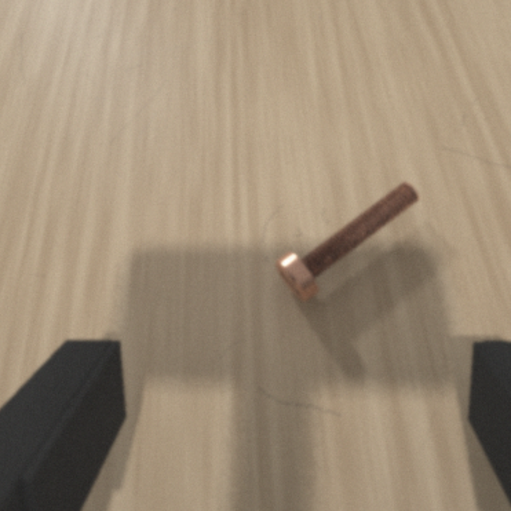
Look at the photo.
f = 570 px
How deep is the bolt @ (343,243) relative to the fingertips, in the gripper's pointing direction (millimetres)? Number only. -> 28
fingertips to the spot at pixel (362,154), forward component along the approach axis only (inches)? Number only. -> 2
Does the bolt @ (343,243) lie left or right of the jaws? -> right
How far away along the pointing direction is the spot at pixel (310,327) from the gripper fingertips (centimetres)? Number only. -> 2
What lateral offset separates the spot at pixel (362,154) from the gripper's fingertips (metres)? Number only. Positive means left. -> -0.02
